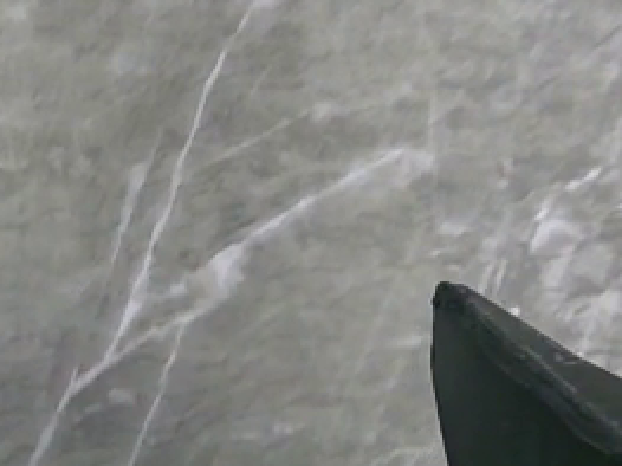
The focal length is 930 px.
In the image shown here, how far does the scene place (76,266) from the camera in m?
0.299

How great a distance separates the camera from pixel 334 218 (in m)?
0.338

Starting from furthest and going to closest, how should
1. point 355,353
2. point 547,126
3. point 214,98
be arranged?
point 547,126
point 355,353
point 214,98

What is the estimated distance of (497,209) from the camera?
0.367m

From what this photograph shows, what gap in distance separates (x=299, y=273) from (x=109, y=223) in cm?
7.1

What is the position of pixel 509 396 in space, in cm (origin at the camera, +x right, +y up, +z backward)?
(2.3, -1.9, -11.3)

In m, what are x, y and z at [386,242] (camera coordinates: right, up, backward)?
(0.027, -0.003, -0.347)

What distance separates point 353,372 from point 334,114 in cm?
9.4

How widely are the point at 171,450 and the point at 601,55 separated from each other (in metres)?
0.233

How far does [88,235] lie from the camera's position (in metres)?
0.301

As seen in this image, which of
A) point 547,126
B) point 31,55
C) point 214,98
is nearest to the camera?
point 31,55

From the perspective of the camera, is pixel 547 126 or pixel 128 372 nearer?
pixel 128 372

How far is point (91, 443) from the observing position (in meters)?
0.302

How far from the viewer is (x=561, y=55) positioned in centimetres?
37.9

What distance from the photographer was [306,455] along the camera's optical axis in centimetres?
33.5

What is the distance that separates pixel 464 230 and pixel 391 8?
8.9cm

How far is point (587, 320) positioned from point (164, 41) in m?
0.204

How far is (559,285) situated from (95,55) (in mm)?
203

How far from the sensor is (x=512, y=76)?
36.9 centimetres

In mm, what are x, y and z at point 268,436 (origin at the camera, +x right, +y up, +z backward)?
(-15, -71, -329)

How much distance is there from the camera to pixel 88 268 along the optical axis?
301mm

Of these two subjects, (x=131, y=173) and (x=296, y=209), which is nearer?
(x=131, y=173)
